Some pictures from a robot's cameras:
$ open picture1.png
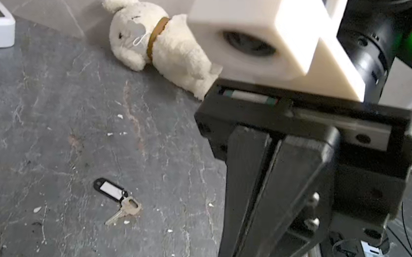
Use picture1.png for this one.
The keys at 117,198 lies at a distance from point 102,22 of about 0.43 m.
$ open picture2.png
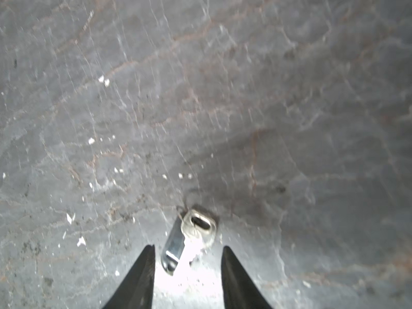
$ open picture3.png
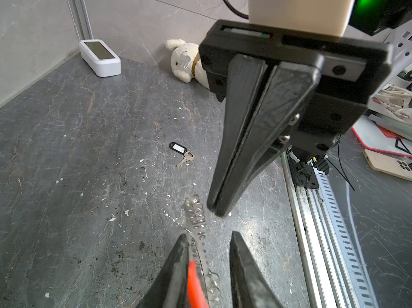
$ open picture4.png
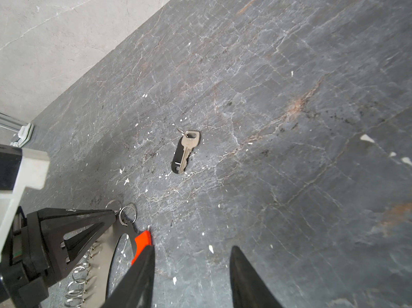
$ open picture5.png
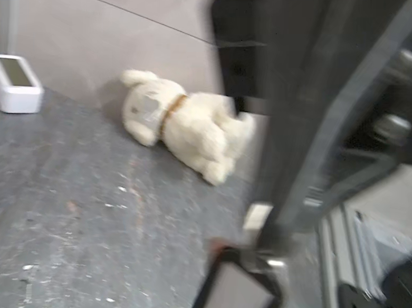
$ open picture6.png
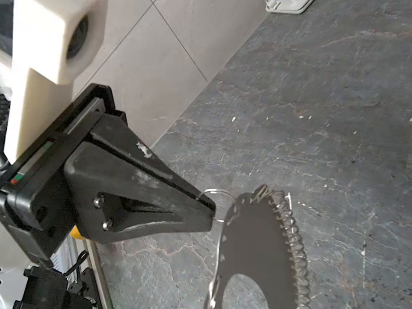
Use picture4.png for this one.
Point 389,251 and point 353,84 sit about 0.12 m from each other.
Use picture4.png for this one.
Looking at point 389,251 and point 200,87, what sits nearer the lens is point 389,251.
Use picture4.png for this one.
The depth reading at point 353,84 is 0.16 m.
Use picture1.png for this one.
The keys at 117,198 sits 0.43 m from the camera.
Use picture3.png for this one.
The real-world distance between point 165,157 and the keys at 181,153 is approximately 0.04 m.
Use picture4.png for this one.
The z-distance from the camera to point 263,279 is 0.14 m.
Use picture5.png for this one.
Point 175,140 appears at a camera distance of 0.66 m.
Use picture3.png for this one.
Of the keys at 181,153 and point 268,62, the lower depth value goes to point 268,62.
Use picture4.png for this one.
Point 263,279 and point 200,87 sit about 0.21 m from each other.
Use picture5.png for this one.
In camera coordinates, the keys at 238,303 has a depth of 0.10 m.
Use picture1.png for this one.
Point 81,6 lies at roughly 0.70 m from the camera.
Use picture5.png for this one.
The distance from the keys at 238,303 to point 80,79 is 0.73 m.
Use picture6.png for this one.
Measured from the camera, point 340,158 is 0.43 m away.
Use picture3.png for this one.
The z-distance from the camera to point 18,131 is 0.38 m.
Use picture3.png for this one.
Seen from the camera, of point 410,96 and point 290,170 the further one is point 410,96.
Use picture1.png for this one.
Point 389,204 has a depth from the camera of 0.15 m.
